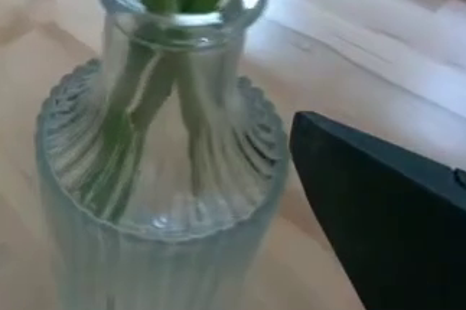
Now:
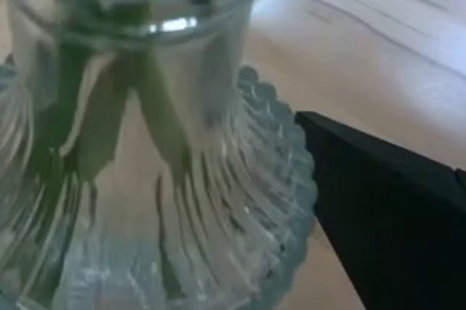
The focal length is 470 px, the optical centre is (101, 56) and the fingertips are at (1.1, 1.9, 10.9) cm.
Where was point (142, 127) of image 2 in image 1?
[176, 102]
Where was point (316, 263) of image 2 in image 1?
[298, 241]
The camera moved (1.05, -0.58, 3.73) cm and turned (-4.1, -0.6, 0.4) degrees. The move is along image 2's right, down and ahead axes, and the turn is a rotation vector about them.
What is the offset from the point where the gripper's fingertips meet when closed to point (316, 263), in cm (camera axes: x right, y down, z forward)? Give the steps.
Match in image 1: (298, 241)
Lens distortion: small
With the camera's turn undone = (298, 241) rotated by (4.1, 0.6, -0.4) degrees = (300, 203)
Shift in y = 203 − 263 = -60 px
Pixels from centre = 203 − 56 = 147 px
Depth = (focal length × move down − pixels from centre × move ahead) ÷ shift = (470 × (-0.58) − 147 × 3.73) ÷ (-60) = (-272.6 − 548.31) ÷ (-60) = -820.91 ÷ (-60) = 13.7 cm
Right of the camera = (x − centre x) × depth ÷ focal length = (316 − 101) × 13.7 ÷ 470 = 6.3 cm
Down from the camera = (y − centre y) × depth ÷ focal length = (263 − 56) × 13.7 ÷ 470 = 6.0 cm
Offset = (right, down, depth) − fingertips = (6.3, 6.0, 13.7) − (1.1, 1.9, 10.9) = (5.2, 4.1, 2.8) cm
If I closed now, would that point be between the fingertips? no
